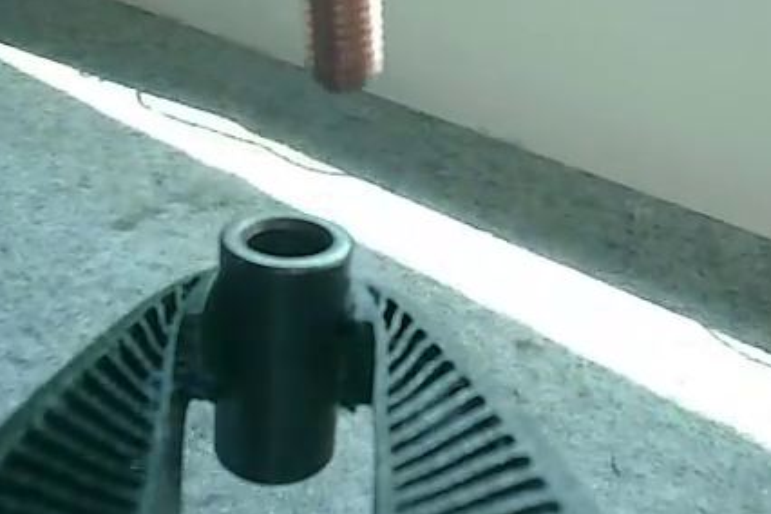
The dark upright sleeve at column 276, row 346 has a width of 0.8 inches.
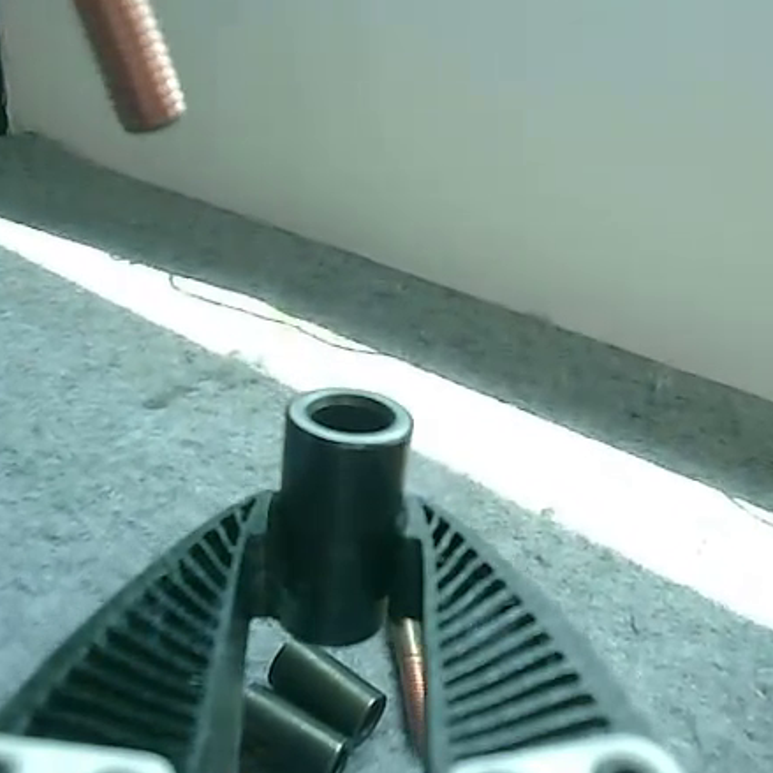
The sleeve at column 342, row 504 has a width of 0.7 inches.
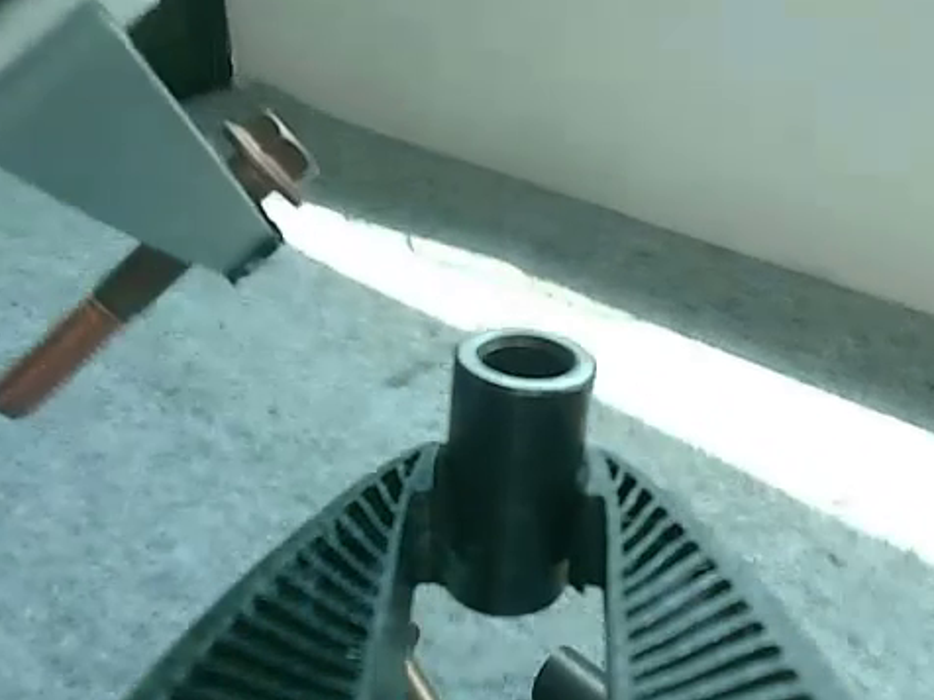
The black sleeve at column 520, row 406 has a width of 0.7 inches.
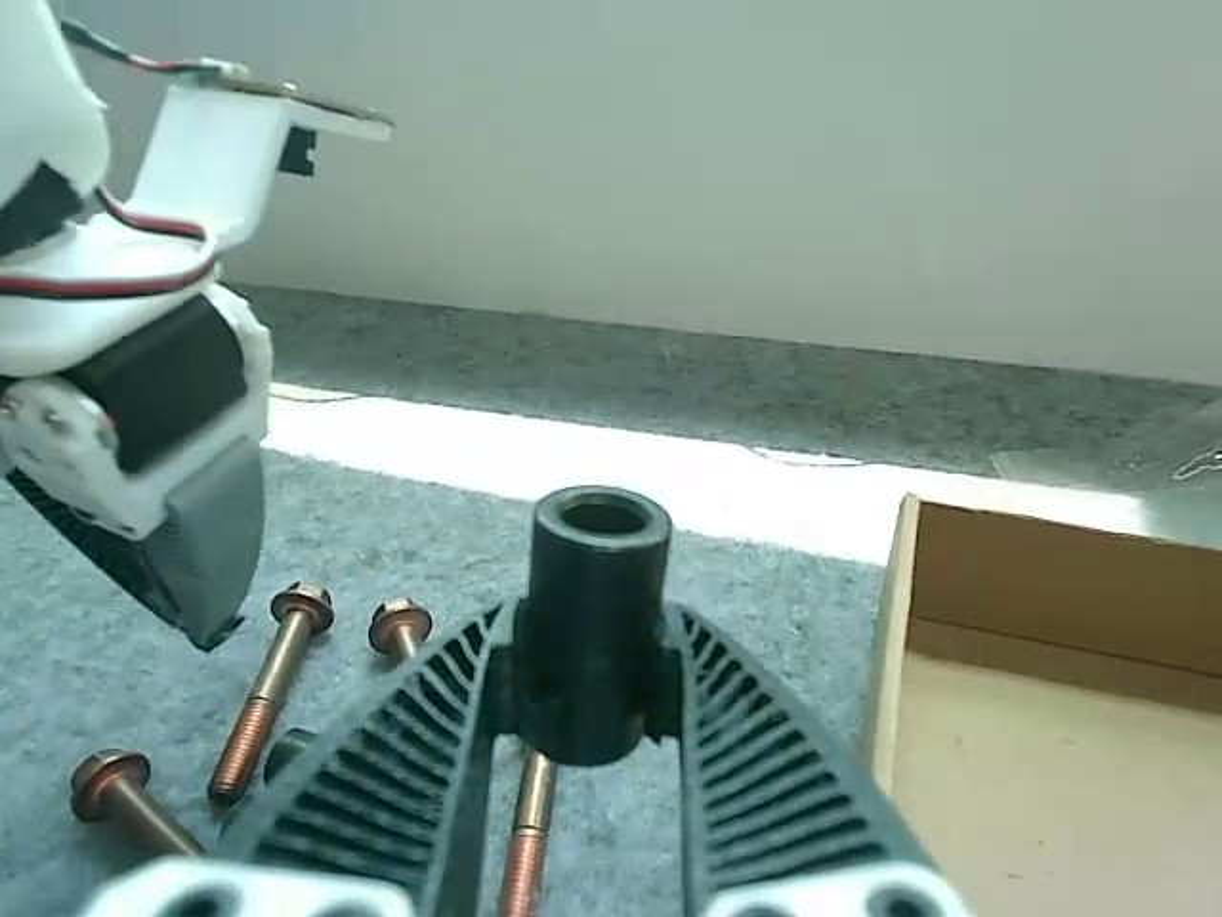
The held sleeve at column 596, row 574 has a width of 0.7 inches.
